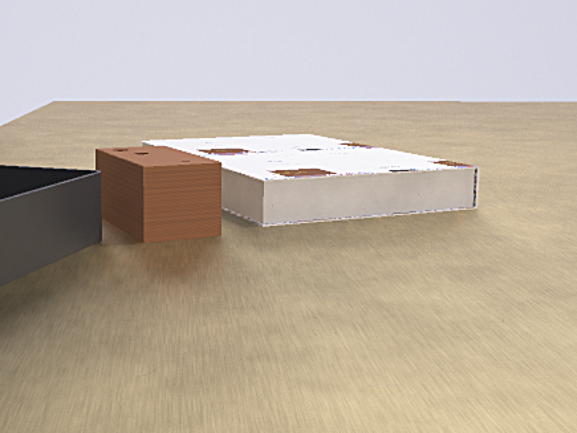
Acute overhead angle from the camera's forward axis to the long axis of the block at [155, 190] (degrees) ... 29°
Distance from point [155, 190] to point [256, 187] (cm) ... 8.1cm
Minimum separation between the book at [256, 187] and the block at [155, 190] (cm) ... 3.4cm
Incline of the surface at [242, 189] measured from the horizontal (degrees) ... 90°
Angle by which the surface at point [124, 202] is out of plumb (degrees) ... 0°
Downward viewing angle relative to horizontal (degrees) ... 11°
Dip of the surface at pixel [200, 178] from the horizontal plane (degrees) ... 90°
